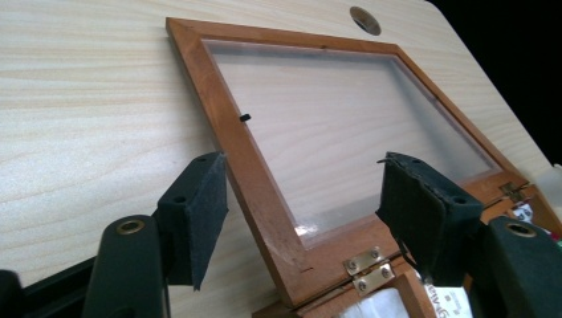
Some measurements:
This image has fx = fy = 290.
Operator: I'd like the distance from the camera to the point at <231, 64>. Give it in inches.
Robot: 8.7
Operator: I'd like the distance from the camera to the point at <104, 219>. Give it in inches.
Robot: 5.4
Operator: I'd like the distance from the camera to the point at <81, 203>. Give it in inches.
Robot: 5.4
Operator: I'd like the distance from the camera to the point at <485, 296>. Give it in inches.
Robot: 2.5
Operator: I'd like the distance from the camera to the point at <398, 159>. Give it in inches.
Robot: 3.7
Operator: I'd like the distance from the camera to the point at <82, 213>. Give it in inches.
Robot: 5.3
